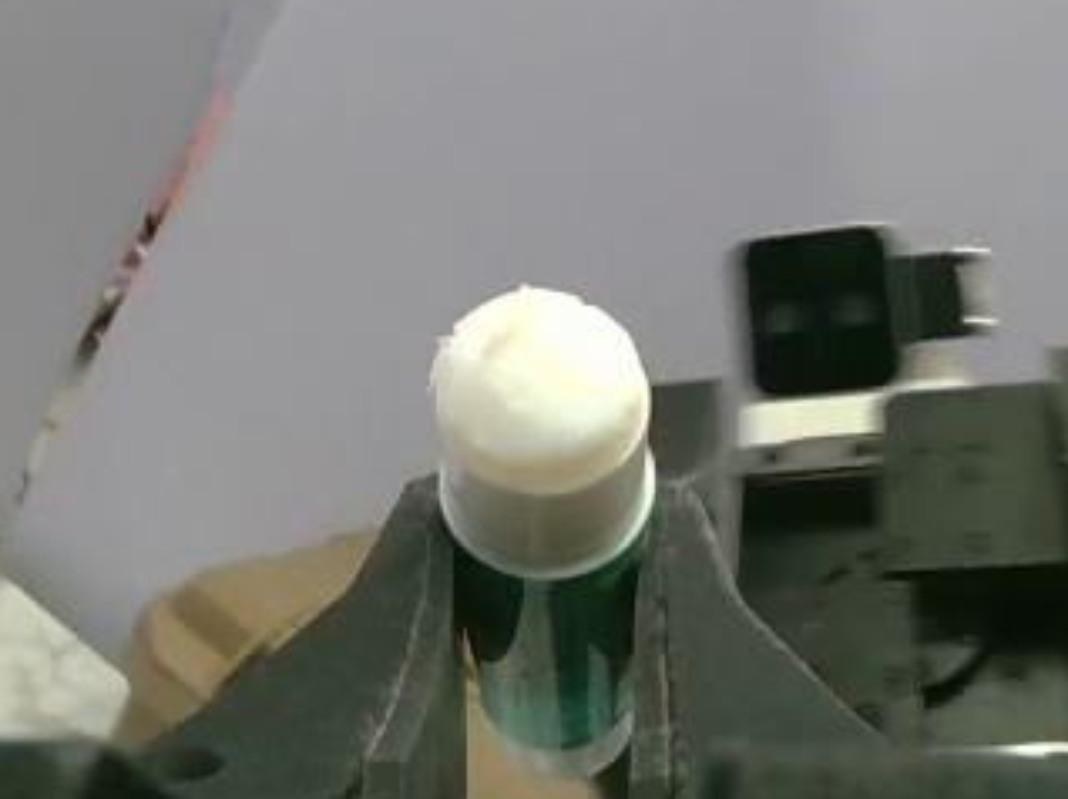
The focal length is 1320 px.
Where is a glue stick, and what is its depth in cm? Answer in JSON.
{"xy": [542, 397], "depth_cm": 11.0}
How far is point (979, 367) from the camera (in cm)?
80.6
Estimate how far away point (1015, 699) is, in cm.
25.6
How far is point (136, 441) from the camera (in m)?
1.00
